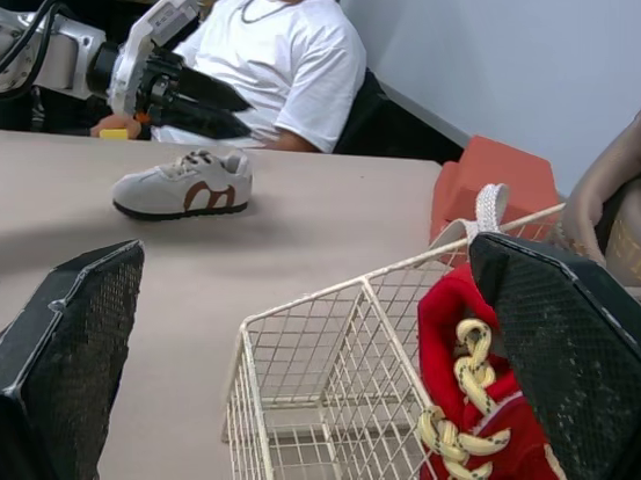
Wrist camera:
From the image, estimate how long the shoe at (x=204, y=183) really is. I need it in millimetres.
Probably 153 mm.
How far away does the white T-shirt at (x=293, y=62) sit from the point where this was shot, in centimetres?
Close to 91.9 cm.
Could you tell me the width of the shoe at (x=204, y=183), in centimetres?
Probably around 6.6 cm.
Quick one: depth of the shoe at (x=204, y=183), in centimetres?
It's roughly 50.2 cm from the lens.
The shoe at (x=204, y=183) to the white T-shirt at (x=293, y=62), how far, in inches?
It's about 20.1 in.
